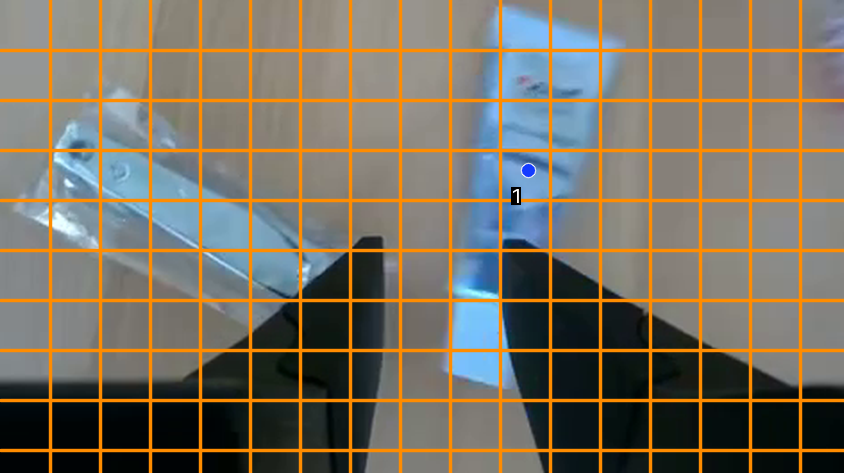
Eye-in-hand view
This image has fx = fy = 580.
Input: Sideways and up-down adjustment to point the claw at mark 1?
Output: 0.9 in right and 0.1 in up to line up with mark 1.
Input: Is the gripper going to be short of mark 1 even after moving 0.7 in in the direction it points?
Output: yes
